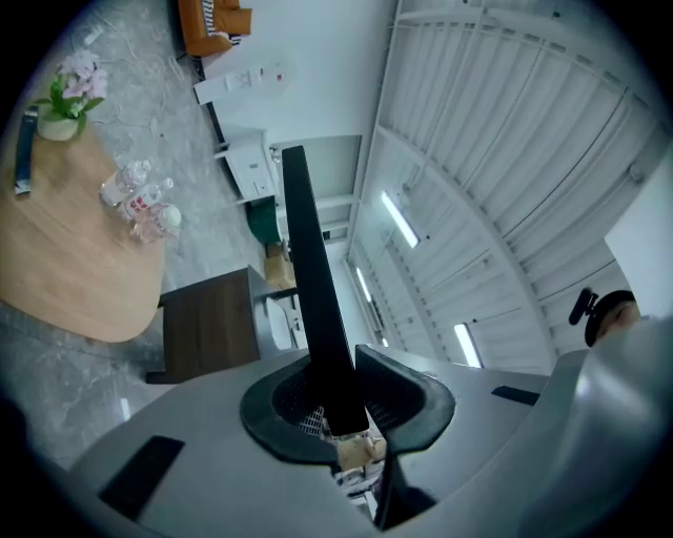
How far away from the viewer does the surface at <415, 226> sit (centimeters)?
256.6
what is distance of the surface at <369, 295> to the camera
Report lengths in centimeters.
476.5
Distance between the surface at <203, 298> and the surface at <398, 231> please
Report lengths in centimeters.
323.0
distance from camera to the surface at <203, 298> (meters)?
0.600
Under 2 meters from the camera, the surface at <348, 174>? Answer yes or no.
No.
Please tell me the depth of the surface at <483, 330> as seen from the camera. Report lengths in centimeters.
163.9
